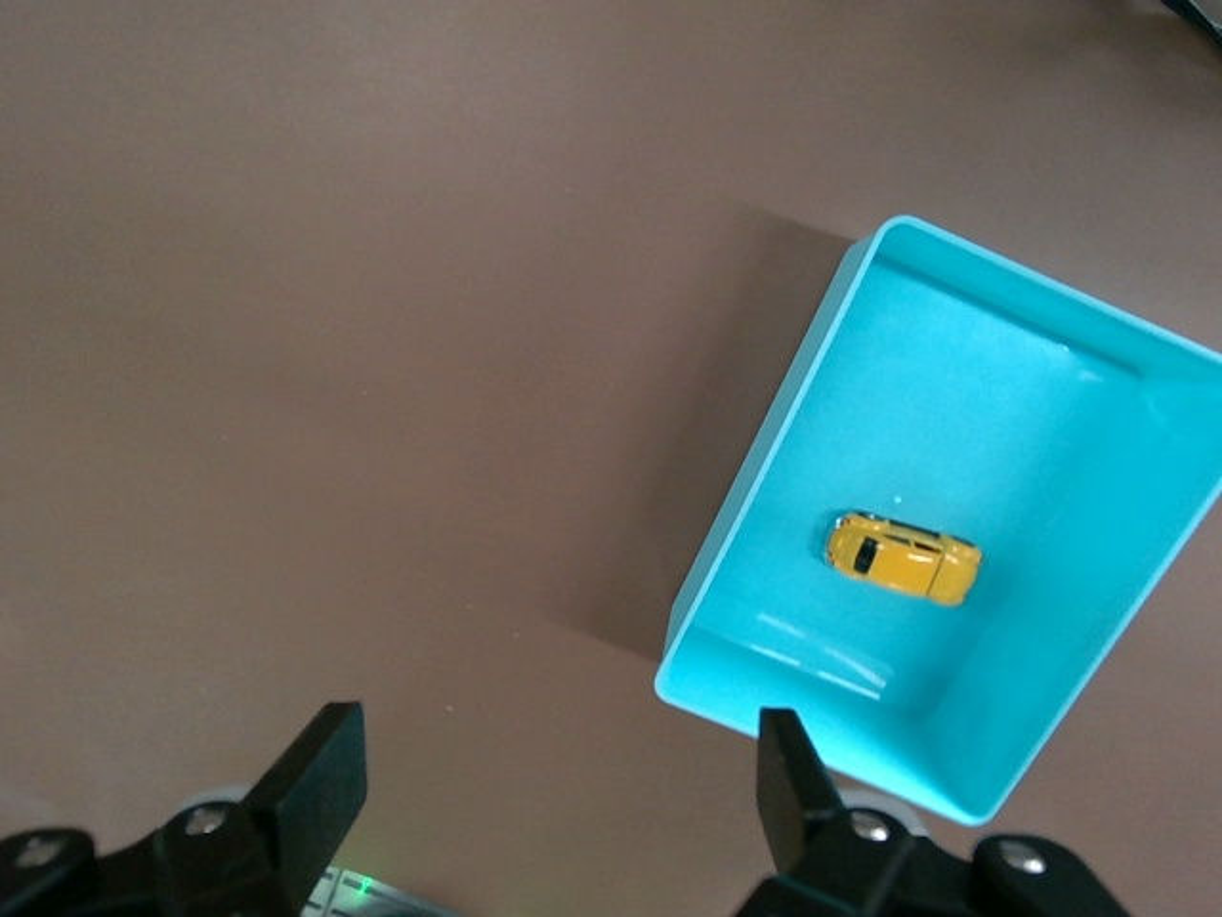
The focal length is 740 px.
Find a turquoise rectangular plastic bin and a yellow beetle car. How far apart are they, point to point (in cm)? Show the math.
Turquoise rectangular plastic bin: pixel (969, 400), depth: about 50.6 cm
Yellow beetle car: pixel (884, 553), depth: about 50.1 cm
Difference in the image plane: about 12.0 cm
Depth difference = 50.6 - 50.1 = 0.5 cm
Distance = sqrt(difference in the image plane^2 + depth difference^2) = sqrt(12.0^2 + 0.5^2) = 12.0 cm
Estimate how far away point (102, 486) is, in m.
0.569
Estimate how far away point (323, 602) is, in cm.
58.2
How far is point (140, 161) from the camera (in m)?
0.502
